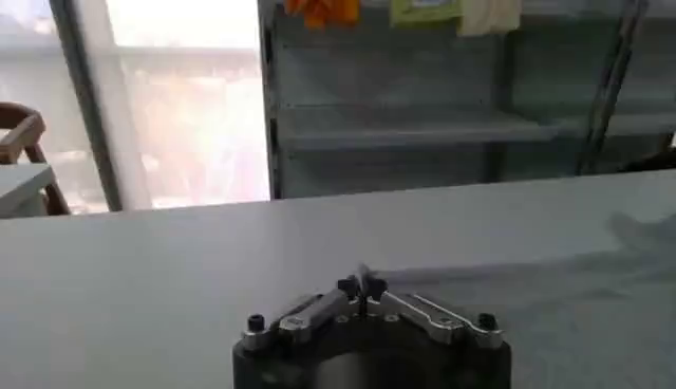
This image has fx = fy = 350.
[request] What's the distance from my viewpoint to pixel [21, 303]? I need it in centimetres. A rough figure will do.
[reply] About 27 centimetres
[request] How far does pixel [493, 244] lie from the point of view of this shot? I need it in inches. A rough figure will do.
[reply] About 14 inches
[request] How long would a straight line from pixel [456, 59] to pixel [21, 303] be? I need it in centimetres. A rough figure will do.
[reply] About 142 centimetres
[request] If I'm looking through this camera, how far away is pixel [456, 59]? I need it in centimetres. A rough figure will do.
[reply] About 134 centimetres
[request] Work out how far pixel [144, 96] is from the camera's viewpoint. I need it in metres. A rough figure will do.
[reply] About 1.38 metres
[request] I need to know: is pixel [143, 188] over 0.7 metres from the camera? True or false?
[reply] True
